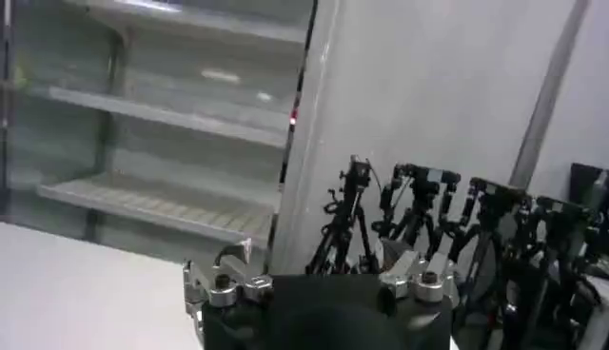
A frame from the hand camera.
The surface at 477,233 lies at roughly 48 inches from the camera.
The 3D distance between the surface at 331,143 and the surface at 477,233 comes to 30 inches.
Looking through the camera, the surface at 61,100 is about 45 inches away.
The distance of the surface at 61,100 from the surface at 356,197 is about 44 inches.
From the lens, the surface at 356,197 is about 41 inches away.
